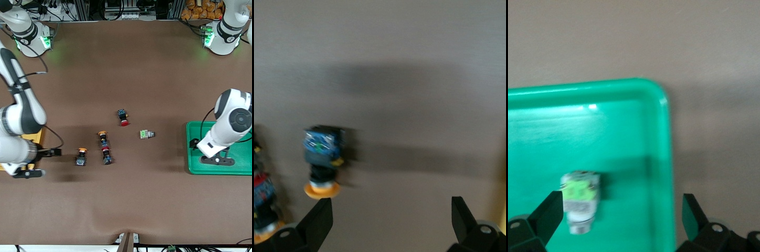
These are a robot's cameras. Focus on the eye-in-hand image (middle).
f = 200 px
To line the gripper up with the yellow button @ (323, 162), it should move eighty-one millimetres left and twelve millimetres up.
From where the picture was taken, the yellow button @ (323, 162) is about two hundred twenty-six millimetres away.
